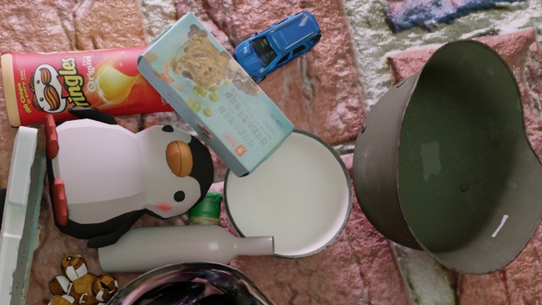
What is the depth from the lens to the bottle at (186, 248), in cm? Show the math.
Opposite edges: (97, 254), (273, 237)
Actual span across the line of sight ≈ 19.9 cm
Apparent span = √((273 - 97)² + (254 - 237)²) = 177 px
Focal length ≈ 700 px
Depth = focal length × actual span / apparent span = 700 × 19.9 / 177 = 78.7 cm
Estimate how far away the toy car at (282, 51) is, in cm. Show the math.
Opposite edges: (242, 67), (316, 20)
Actual span across the line of sight ≈ 11.0 cm
Apparent span = √((316 - 242)² + (67 - 20)²) = 88 px
Depth = focal length × actual span / apparent span = 700 × 11.0 / 88 = 87.5 cm
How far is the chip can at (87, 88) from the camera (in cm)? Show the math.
Opposite edges: (9, 123), (171, 107)
Actual span across the line of sight ≈ 19.0 cm
Apparent span = √((171 - 9)² + (123 - 107)²) = 163 px
Depth = focal length × actual span / apparent span = 700 × 19.0 / 163 = 81.6 cm
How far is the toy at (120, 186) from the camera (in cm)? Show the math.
Opposite edges: (47, 178), (214, 178)
Actual span across the line of sight ≈ 18.8 cm
Apparent span = 214 - 47 = 167 px
Depth = focal length × actual span / apparent span = 700 × 18.8 / 167 = 78.8 cm
